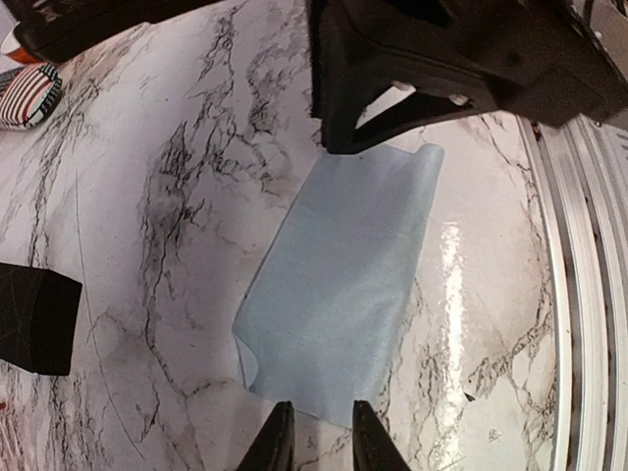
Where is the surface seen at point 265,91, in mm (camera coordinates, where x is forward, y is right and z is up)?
(193, -35, 95)

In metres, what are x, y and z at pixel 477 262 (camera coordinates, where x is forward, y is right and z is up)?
(0.149, 0.076, -0.010)

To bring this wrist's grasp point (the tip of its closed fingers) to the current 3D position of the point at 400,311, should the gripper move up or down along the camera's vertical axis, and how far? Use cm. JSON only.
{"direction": "up", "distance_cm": 2.2}

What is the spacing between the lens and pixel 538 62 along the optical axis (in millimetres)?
37

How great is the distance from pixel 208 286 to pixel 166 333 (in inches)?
1.25

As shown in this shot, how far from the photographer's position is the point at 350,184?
0.166 meters

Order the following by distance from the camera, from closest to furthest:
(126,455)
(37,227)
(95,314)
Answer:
(126,455) → (95,314) → (37,227)

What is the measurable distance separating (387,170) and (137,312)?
14.8 cm

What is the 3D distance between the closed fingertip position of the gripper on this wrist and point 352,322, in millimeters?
55

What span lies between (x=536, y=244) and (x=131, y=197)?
0.745 ft

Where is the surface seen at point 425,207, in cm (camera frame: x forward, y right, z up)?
(16.0, 5.3, 1.7)

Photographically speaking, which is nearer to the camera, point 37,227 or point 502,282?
point 502,282

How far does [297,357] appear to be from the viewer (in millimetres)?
138

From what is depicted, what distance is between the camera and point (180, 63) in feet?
0.697

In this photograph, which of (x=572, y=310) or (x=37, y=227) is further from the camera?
(x=37, y=227)

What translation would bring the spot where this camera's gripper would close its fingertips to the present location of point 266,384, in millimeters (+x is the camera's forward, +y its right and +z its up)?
(42, -24, -9)

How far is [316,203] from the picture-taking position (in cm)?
16.3

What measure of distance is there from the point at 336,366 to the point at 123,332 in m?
0.108

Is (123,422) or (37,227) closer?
(123,422)

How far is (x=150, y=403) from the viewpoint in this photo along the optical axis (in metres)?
0.132

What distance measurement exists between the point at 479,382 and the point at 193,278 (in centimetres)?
14.4

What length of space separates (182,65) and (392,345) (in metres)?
0.236

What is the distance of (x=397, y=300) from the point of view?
14.5 cm

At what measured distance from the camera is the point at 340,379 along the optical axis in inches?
5.29

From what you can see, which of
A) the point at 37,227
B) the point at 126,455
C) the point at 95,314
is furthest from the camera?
the point at 37,227

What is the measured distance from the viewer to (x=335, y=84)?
0.292ft

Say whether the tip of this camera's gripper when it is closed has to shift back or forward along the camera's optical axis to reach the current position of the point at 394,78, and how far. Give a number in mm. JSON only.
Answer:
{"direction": "back", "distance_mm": 23}
